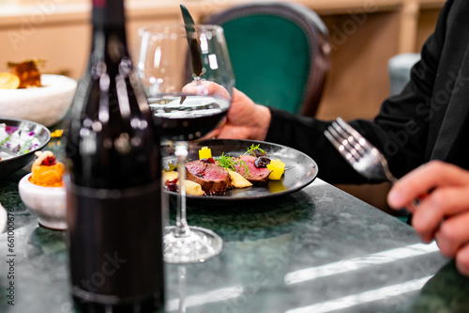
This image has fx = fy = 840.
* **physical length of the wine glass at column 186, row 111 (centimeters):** 24
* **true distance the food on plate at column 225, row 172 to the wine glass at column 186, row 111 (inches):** 6
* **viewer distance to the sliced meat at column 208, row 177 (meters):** 0.97
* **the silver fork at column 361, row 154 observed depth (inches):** 36
